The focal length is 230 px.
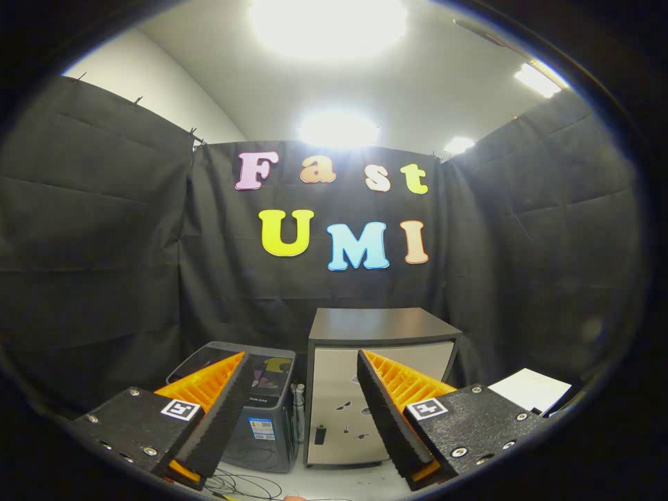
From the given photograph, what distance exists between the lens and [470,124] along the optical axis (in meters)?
2.35

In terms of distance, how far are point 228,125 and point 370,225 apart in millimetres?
2412

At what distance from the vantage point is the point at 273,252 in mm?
1305

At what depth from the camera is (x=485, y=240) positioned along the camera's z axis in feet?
3.60

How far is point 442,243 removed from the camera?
4.482ft

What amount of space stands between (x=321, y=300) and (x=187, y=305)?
77.4 cm

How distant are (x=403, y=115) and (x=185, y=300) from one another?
10.929 ft

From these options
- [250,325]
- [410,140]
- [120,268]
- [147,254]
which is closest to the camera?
[120,268]

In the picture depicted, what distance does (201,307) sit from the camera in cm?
106.9

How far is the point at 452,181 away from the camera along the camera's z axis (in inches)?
55.23

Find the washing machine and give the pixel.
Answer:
(259, 410)

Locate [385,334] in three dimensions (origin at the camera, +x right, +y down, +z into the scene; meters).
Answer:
(0.131, 0.235, 0.520)

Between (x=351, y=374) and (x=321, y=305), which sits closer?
(x=351, y=374)

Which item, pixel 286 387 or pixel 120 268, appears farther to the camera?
pixel 120 268

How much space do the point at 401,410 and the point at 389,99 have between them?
123.73 inches

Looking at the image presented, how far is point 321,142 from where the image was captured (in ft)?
4.91

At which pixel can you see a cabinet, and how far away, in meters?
(378, 348), 0.492 meters

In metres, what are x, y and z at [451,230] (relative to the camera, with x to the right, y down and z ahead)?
(0.773, -0.155, 1.355)

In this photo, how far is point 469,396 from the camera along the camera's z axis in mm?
64
